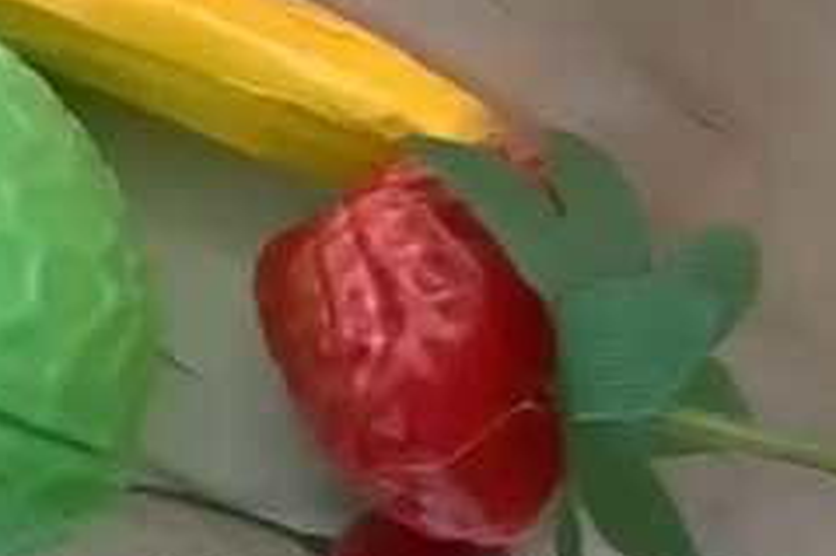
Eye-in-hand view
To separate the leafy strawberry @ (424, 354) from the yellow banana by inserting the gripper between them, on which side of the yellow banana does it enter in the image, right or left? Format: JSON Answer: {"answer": "right"}
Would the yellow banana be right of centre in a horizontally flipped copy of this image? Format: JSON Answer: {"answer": "yes"}
